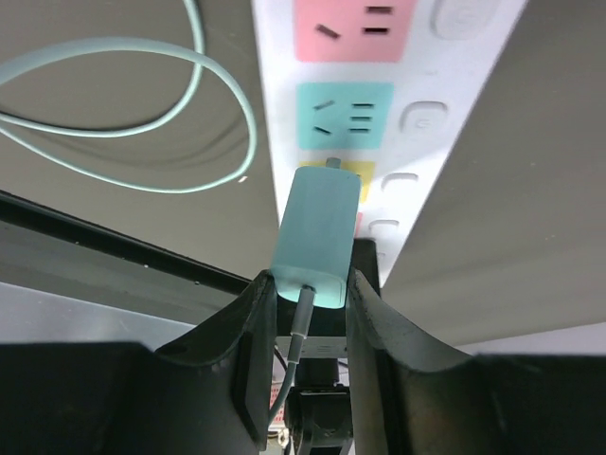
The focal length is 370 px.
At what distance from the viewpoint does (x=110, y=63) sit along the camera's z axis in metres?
0.152

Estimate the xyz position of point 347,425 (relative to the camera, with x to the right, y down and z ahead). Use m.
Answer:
(0.049, 0.240, 0.448)

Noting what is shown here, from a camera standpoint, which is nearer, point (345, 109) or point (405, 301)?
point (345, 109)

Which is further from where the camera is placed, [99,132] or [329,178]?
[99,132]

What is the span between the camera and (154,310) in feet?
1.387

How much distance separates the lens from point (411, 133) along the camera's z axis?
148 mm

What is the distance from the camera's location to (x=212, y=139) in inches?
7.55

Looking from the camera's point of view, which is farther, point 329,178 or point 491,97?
point 491,97

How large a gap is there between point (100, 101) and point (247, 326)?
142 millimetres

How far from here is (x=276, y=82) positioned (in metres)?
0.127

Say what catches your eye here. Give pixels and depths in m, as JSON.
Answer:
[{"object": "teal plug", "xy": [319, 223], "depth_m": 0.127}, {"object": "white power strip", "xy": [281, 95], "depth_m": 0.131}, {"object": "teal socket", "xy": [346, 116], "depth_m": 0.140}]

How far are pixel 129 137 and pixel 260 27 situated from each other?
0.370ft

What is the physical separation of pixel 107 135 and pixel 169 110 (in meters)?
0.037

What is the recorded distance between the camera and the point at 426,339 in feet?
0.253

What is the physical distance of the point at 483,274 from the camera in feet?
1.170

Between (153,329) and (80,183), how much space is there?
0.319 meters

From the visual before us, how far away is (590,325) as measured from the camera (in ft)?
1.740

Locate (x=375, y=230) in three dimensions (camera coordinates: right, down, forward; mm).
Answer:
(39, 2, 214)
